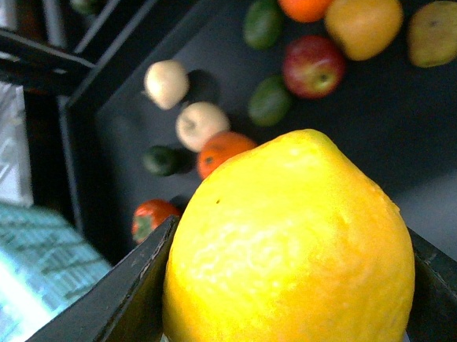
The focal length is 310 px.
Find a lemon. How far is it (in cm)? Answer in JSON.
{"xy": [291, 240], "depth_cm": 6.3}
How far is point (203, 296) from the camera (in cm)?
6.5
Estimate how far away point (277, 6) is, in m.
0.484
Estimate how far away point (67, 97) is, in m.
0.787
